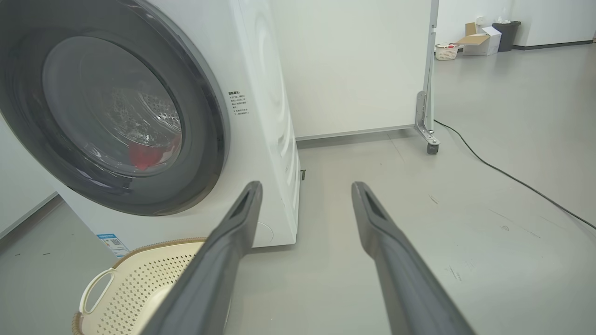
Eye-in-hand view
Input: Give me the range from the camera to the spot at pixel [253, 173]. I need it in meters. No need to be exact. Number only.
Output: 0.48
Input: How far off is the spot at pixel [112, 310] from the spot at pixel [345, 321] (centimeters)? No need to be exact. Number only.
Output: 48
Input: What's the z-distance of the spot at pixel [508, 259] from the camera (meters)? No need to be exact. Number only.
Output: 0.51
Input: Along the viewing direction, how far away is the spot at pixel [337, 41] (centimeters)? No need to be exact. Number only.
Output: 82
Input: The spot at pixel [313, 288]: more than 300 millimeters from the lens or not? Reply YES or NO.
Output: YES
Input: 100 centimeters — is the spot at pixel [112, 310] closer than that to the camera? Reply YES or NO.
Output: YES
